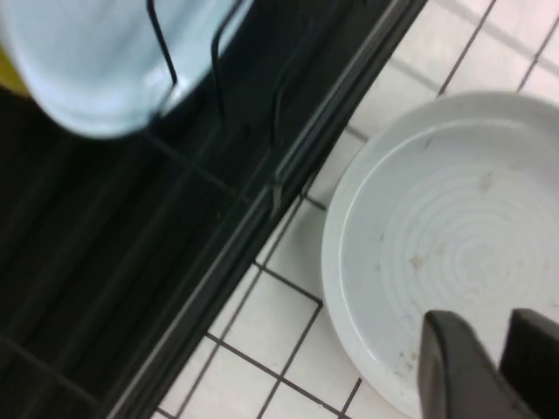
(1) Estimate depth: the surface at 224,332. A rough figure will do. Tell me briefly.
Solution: That's 0.31 meters.
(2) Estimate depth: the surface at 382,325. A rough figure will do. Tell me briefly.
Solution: That's 0.31 meters.
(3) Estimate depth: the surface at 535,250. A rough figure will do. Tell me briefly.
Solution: That's 0.33 meters.
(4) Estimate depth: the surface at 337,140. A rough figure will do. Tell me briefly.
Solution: That's 0.33 meters.
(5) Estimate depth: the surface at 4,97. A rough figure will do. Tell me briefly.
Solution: That's 0.32 meters.
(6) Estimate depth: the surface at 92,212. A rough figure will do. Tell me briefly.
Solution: That's 0.32 meters.
